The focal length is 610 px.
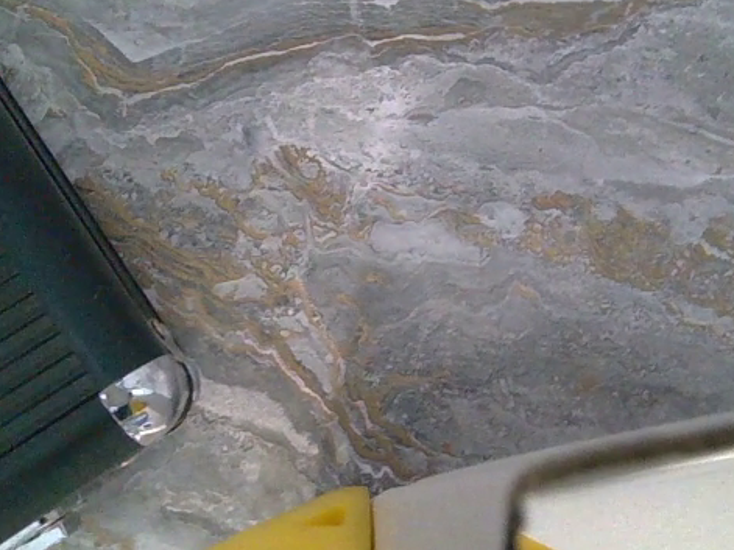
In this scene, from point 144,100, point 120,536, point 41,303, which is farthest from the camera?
point 144,100

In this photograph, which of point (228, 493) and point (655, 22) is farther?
point (655, 22)

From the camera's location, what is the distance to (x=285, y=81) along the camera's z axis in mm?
212

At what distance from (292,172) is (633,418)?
0.484 feet

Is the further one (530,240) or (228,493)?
(530,240)

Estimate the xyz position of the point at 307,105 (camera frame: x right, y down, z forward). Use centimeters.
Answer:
(-2.0, -5.8, 21.2)

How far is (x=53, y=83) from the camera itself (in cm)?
19.9

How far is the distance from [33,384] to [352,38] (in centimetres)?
15.6

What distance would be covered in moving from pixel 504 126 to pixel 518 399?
0.097 metres

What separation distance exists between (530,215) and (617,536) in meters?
0.114

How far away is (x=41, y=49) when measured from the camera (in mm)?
200

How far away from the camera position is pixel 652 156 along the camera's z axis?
23.1 centimetres

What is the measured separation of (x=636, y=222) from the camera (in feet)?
0.743

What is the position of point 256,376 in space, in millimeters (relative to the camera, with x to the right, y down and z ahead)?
(-36, 33, 196)

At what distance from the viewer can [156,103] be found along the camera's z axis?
203 millimetres

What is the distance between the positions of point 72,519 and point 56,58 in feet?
0.480

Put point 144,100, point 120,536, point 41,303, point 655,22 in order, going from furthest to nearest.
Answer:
point 655,22 → point 144,100 → point 120,536 → point 41,303

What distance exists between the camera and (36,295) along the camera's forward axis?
4.98 inches

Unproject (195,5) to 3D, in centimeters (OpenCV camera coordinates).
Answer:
(-5.9, -9.2, 21.1)

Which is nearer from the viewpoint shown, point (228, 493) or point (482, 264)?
point (228, 493)

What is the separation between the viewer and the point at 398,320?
0.206 metres

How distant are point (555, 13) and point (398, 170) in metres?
0.089

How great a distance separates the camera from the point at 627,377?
0.711 feet
